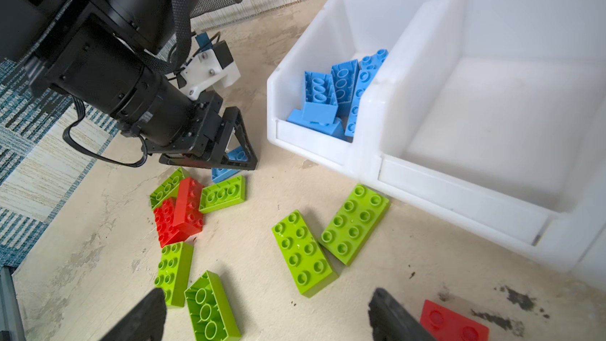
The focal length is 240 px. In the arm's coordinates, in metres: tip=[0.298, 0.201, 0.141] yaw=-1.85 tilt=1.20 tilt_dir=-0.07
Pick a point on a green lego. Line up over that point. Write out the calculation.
Green lego: pixel (314, 274)
Where the gripper would land: (347, 337)
Error right in the picture ≈ -0.013 m
Error up in the picture ≈ 0.039 m
Picture right, in the arm's axes = (cos(yaw), sin(yaw)) = (cos(-1.85), sin(-1.85)) = (-0.276, -0.961)
Picture up, in the arm's axes = (-sin(yaw), cos(yaw)) = (0.961, -0.276)
Move = error right × picture right + error up × picture up = -0.013 × (-0.276, -0.961) + 0.039 × (0.961, -0.276) = (0.041, 0.002) m
Goal = tip + move = (0.298, 0.201) + (0.041, 0.002) = (0.339, 0.203) m
Length of the move = √(0.041² + 0.002²) = 0.041 m
Lined up to begin with (within 0.02 m)? 0.041 ≥ 0.02, so no
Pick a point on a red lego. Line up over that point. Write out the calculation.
Red lego: pixel (187, 214)
Where the gripper would land: (347, 337)
Error right in the picture ≈ -0.159 m
Error up in the picture ≈ 0.123 m
Picture right, in the arm's axes = (cos(yaw), sin(yaw)) = (cos(-1.85), sin(-1.85)) = (-0.276, -0.961)
Picture up, in the arm's axes = (-sin(yaw), cos(yaw)) = (0.961, -0.276)
Move = error right × picture right + error up × picture up = -0.159 × (-0.276, -0.961) + 0.123 × (0.961, -0.276) = (0.162, 0.119) m
Goal = tip + move = (0.298, 0.201) + (0.162, 0.119) = (0.460, 0.320) m
Length of the move = √(0.162² + 0.119²) = 0.201 m
Lined up to begin with (within 0.02 m)? 0.201 ≥ 0.02, so no
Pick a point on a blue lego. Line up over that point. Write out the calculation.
Blue lego: pixel (333, 130)
Where the gripper would land: (347, 337)
Error right in the picture ≈ 0.030 m, after correcting for the viewing angle (in raw pixels, the point is left of the landing spot)
Error up in the picture ≈ 0.156 m
Picture right, in the arm's axes = (cos(yaw), sin(yaw)) = (cos(-1.85), sin(-1.85)) = (-0.276, -0.961)
Picture up, in the arm's axes = (-sin(yaw), cos(yaw)) = (0.961, -0.276)
Move = error right × picture right + error up × picture up = 0.030 × (-0.276, -0.961) + 0.156 × (0.961, -0.276) = (0.142, -0.072) m
Goal = tip + move = (0.298, 0.201) + (0.142, -0.072) = (0.440, 0.129) m
Length of the move = √(0.142² + (-0.072)²) = 0.159 m
Lined up to begin with (within 0.02 m)? 0.159 ≥ 0.02, so no
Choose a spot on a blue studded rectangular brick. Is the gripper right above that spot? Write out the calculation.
Blue studded rectangular brick: pixel (319, 110)
Where the gripper would land: (347, 337)
Error right in the picture ≈ 0.024 m, after correcting for the viewing angle (in raw pixels, the point is left of the landing spot)
Error up in the picture ≈ 0.163 m
Picture right, in the arm's axes = (cos(yaw), sin(yaw)) = (cos(-1.85), sin(-1.85)) = (-0.276, -0.961)
Picture up, in the arm's axes = (-sin(yaw), cos(yaw)) = (0.961, -0.276)
Move = error right × picture right + error up × picture up = 0.024 × (-0.276, -0.961) + 0.163 × (0.961, -0.276) = (0.150, -0.068) m
Goal = tip + move = (0.298, 0.201) + (0.150, -0.068) = (0.448, 0.133) m
Length of the move = √(0.150² + (-0.068)²) = 0.165 m
Lined up (within 0.02 m)? 0.165 ≥ 0.02, so no
